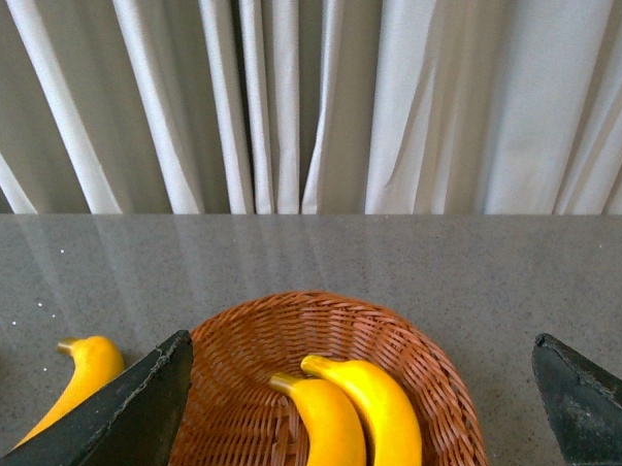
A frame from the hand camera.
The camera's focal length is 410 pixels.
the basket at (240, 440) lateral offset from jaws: Left: 7.8 cm.
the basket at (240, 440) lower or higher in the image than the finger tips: Lower.
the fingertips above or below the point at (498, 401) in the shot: Above.
